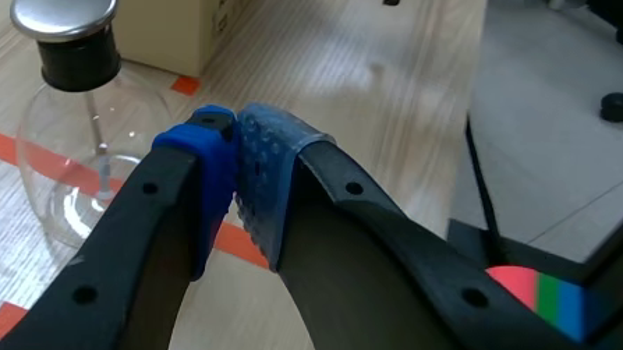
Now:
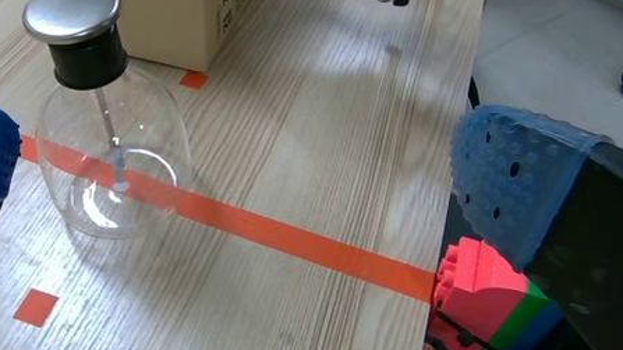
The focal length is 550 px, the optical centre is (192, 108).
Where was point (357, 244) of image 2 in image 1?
hidden
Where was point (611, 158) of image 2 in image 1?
on the gripper
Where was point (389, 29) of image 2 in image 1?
[388, 44]
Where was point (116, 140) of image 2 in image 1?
[104, 146]
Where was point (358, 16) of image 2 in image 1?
[356, 27]
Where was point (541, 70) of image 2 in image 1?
[524, 91]
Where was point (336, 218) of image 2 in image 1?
hidden
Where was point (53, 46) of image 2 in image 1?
[42, 44]
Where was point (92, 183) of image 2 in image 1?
[74, 190]
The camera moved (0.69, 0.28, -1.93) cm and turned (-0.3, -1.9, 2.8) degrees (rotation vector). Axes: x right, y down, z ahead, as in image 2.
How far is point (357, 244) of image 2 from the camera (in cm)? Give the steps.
Same point in image 1: hidden, so can't triangulate
Estimated depth ≈ 33.7 cm
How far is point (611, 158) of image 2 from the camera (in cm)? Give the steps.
Same point in image 1: it moves with the camera, so can't triangulate
Estimated depth ≈ 7.5 cm
